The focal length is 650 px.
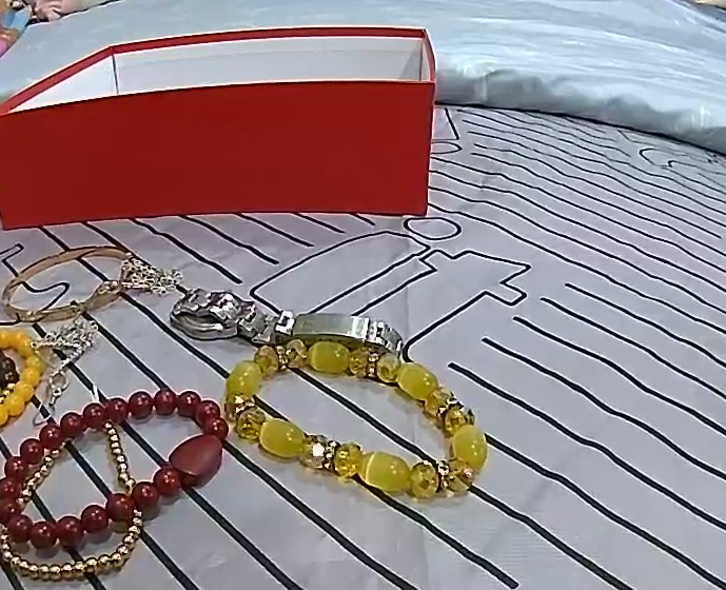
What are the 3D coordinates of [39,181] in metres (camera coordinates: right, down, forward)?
(-0.164, -0.066, 0.305)

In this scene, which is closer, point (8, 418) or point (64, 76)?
point (8, 418)

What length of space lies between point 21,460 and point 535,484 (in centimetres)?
14.9

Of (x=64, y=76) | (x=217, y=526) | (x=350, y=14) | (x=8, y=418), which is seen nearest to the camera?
(x=217, y=526)

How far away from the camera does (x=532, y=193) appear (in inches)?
13.32

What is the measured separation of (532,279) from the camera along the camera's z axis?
261mm

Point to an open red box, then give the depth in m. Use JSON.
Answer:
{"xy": [216, 151], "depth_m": 0.297}

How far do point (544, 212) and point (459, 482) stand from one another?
0.19 meters

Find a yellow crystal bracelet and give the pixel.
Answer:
(358,430)

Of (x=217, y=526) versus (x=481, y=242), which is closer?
(x=217, y=526)

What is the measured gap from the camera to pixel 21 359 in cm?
22.2

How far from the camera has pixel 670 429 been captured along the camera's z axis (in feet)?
0.62

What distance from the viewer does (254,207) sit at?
313 millimetres

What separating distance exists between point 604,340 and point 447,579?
0.12 metres

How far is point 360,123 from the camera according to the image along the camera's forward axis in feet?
0.94

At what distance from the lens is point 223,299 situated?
0.23 metres

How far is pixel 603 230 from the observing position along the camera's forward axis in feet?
1.00

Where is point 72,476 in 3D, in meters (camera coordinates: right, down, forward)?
(-0.087, 0.050, 0.174)

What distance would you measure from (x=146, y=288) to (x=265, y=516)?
0.425 feet

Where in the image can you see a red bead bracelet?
[111,472]

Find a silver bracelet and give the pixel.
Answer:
(290, 325)
